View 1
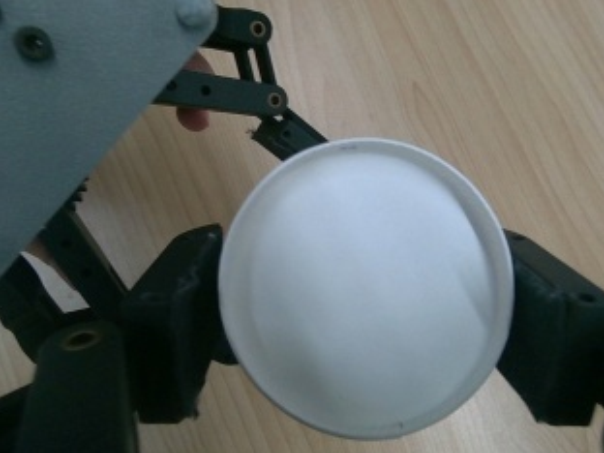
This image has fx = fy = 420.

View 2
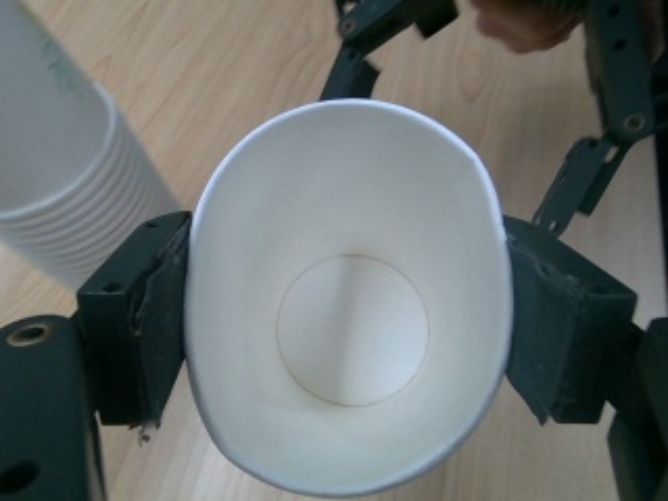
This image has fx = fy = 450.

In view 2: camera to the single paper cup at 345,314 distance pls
13.1 cm
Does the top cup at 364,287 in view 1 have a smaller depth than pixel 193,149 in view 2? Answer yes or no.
Yes
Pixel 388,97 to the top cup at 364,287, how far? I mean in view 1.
22.3 cm
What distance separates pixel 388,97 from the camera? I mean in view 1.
27.7 cm
